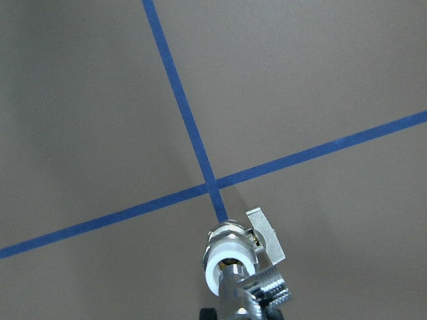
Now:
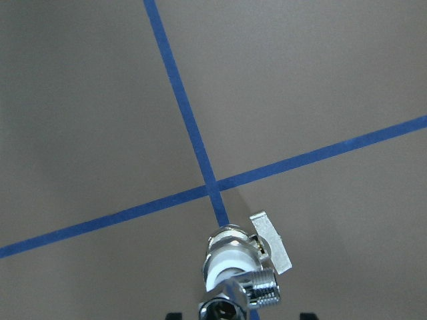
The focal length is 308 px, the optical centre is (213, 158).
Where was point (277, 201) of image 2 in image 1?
[272, 198]
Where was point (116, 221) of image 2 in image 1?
[120, 218]
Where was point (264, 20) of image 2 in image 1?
[259, 27]
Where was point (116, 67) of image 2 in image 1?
[119, 72]
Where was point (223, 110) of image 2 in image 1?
[221, 112]
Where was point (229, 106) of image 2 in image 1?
[226, 108]
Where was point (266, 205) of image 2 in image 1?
[261, 201]
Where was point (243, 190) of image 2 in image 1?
[241, 187]
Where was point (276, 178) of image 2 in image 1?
[272, 176]
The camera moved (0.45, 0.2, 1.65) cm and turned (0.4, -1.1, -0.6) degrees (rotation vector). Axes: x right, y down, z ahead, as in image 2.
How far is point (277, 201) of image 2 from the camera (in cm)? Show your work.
Same point in image 1: (272, 198)
Lens distortion: small
Corrected for the turn = (272, 198) rotated by (-0.4, 1.1, 0.6) degrees = (278, 201)
Parallax in x = 278 - 277 = 1 px, too small to triangulate
Depth by eye ≈ 27.4 cm
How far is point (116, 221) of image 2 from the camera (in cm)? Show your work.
Same point in image 1: (120, 218)
Lens distortion: small
Corrected for the turn = (120, 218) rotated by (-0.4, 1.1, 0.6) degrees = (126, 219)
Parallax in x = 126 - 116 = 10 px
Pixels from centre = 126 - 213 = -87 px
Depth = (focal length × move right - pixels from centre × move ahead) / parallax = (308 × 0.45 - (-87) × 1.65) / 10 = (138.6 - (-143.55)) / 10 = 282.15 / 10 = 28.2 cm
